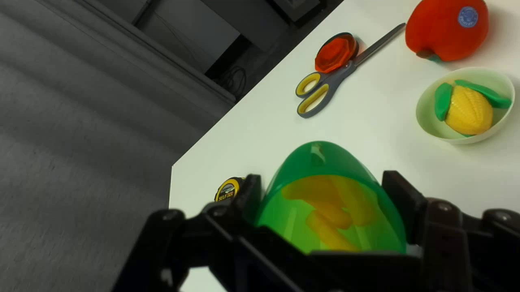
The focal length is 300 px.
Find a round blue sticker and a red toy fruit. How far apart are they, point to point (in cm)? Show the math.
Round blue sticker: at (468, 17), depth ≈ 30.2 cm
Red toy fruit: at (443, 32), depth ≈ 31.2 cm
Difference in the image plane ≈ 2.3 cm
Depth difference = 31.2 − 30.2 = 1.0 cm
Straight-line distance = √(difference in the image plane² + depth difference²) = √(2.3² + 1.0²) = 2.5 cm
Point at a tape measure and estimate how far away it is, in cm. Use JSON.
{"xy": [227, 190], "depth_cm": 47.5}
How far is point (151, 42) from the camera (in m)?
1.987
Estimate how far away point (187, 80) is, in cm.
195.4
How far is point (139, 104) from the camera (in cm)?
155.7
